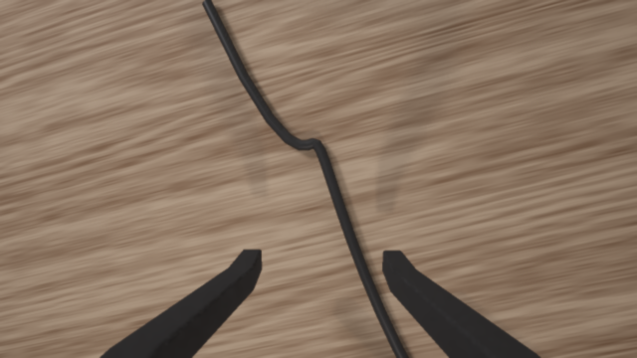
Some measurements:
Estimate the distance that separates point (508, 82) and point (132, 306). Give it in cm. 25.7 cm.
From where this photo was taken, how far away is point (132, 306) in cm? 20.4 cm.
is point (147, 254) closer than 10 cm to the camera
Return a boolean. False
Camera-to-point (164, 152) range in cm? 20.2 cm.
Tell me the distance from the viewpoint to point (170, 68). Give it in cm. 20.1 cm.
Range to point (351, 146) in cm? 18.8 cm.
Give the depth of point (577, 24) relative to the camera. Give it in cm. 17.5 cm.
